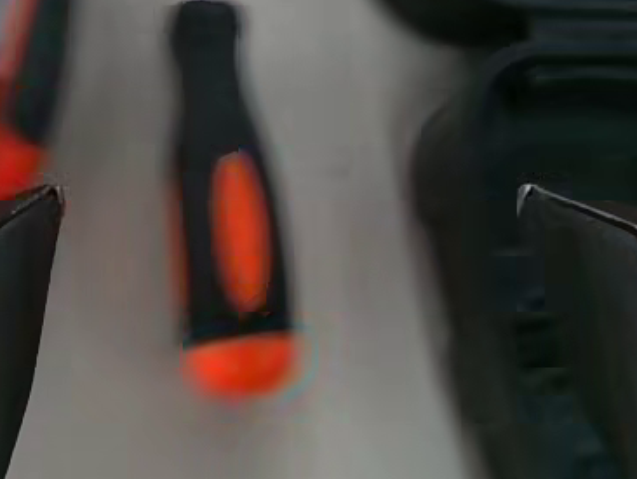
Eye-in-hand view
Estimate the distance between the camera and the point at (x=33, y=136). In centimeters, please. Round it. 14 centimeters
What depth does the camera see the point at (x=566, y=21) at, in centimeters? Round it. 17 centimeters
Length of the straight line joining the point at (x=566, y=21) and the point at (x=488, y=2), in centimeters? Round it. 2 centimeters
What's the distance between the point at (x=33, y=136) and the point at (x=411, y=434), in centimeters? Round it. 11 centimeters
Can you tell me whether the point at (x=488, y=2) or the point at (x=213, y=378) is closer to the camera? The point at (x=213, y=378)
What's nearer the camera in this picture, the point at (x=256, y=94) or the point at (x=256, y=180)? The point at (x=256, y=180)
i need the depth for the point at (x=411, y=434)
In centimeters, please. Round it. 16 centimeters
how far is the point at (x=256, y=94) from the point at (x=256, y=180) in real life
In centimeters, please. Round it. 3 centimeters
